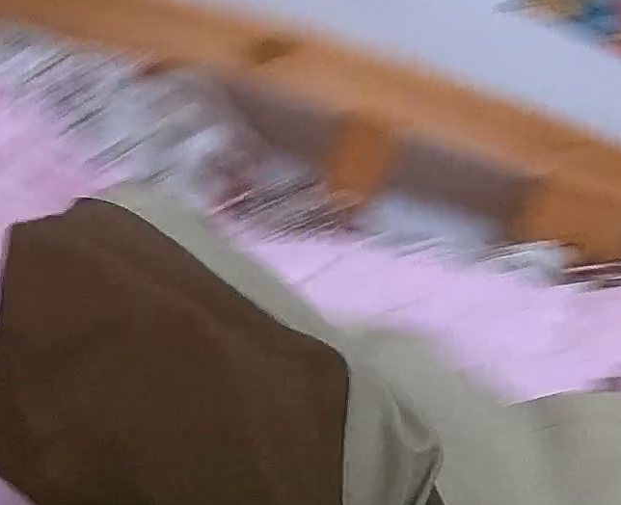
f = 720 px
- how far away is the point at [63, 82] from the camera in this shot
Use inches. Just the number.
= 21.4
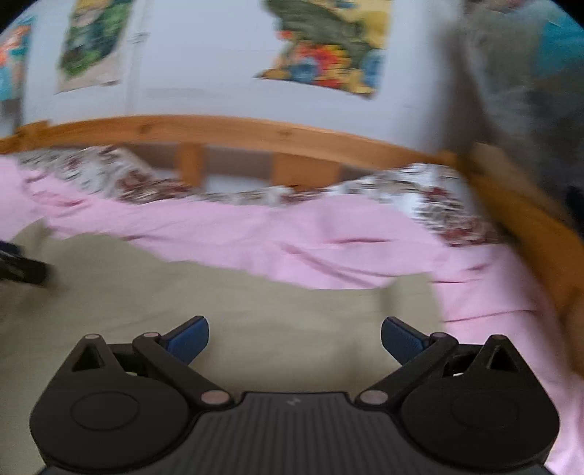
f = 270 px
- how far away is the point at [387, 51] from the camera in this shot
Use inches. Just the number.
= 16.6
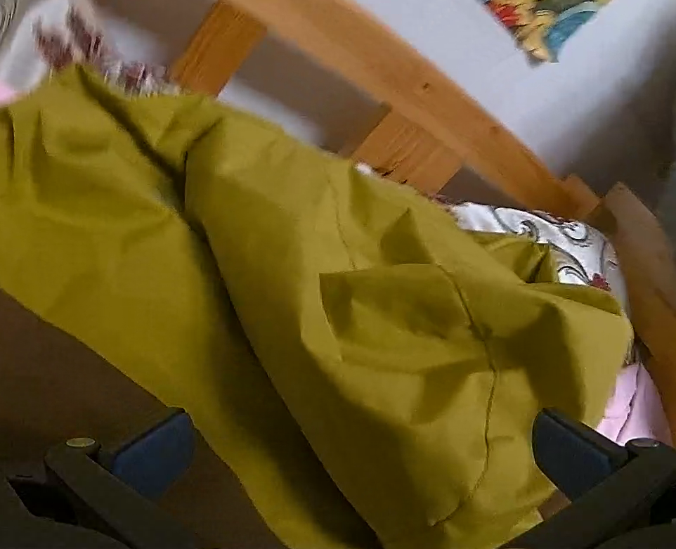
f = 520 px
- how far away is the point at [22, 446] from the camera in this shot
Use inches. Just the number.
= 6.0
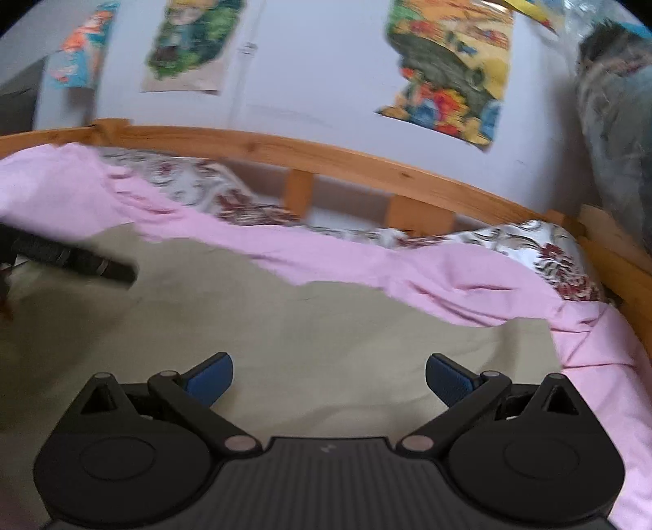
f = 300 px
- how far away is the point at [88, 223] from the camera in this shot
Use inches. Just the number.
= 13.1
